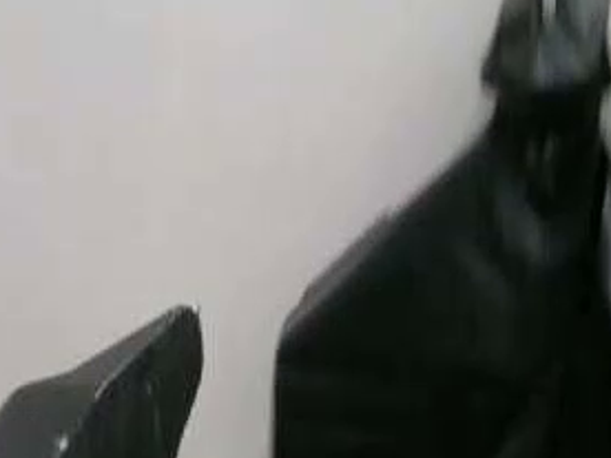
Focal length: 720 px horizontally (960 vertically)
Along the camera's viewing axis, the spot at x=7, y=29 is 63.4 cm out.
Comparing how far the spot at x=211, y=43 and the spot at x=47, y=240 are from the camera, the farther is the spot at x=47, y=240.
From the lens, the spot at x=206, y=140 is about 54.4 cm away.
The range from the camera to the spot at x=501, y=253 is 40.2 cm.
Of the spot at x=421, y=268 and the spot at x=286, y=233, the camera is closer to the spot at x=421, y=268.
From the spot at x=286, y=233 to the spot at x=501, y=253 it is 16.7 cm.
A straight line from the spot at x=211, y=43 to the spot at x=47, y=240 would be 19.5 cm long.
